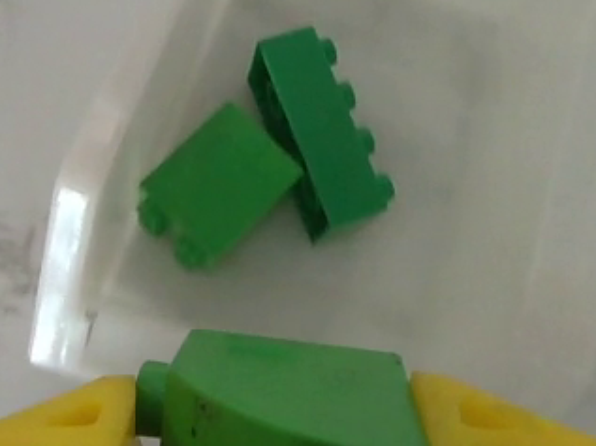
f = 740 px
> narrower than 2.2 centimetres, the green plastic brick at (226, 175)?
Options: No | Yes
No
> How far into the scene is the green plastic brick at (226, 175), counting from the camera?
Options: 21.8 centimetres | 15.3 centimetres
21.8 centimetres
